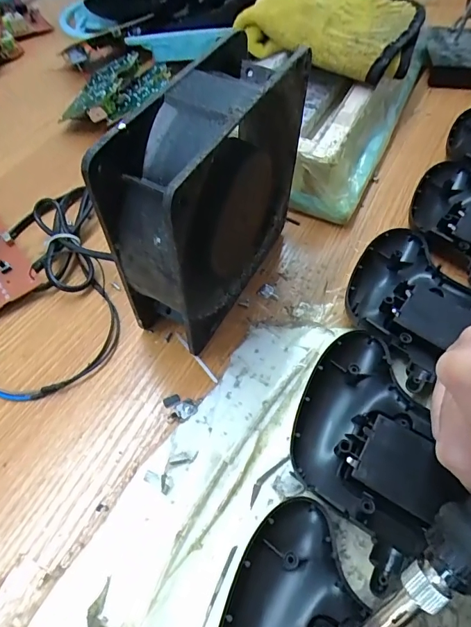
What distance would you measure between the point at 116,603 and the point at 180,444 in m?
0.069

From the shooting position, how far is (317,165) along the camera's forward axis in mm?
271

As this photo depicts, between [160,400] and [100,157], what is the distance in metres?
0.126

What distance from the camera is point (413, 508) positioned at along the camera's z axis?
18.0cm

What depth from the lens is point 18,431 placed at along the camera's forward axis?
0.692 feet

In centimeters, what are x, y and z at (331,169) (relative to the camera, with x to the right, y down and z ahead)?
(6.3, -9.6, 27.2)

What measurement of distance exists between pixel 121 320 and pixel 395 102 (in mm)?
312

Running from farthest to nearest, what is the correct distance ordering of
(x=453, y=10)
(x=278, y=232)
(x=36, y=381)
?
(x=453, y=10), (x=278, y=232), (x=36, y=381)

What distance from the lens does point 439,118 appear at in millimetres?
382

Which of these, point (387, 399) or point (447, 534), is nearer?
point (447, 534)

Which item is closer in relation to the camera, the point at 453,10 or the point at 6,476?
the point at 6,476

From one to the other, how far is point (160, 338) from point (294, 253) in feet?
0.358

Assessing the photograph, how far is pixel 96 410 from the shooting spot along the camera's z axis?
21.7 centimetres

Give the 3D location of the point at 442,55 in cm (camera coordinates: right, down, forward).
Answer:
(20.4, -25.5, 40.5)

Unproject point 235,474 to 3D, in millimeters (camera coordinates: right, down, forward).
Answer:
(0, 78, 199)

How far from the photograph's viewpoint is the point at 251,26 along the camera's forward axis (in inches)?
13.15

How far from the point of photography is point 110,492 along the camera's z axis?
195 mm

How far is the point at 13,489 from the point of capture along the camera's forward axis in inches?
7.70

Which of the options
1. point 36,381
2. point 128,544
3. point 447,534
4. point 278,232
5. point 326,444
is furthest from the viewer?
point 278,232

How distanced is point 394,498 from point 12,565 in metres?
0.171

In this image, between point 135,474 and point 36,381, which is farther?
point 36,381

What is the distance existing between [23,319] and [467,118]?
15.10 inches

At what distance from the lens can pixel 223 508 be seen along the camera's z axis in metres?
0.191
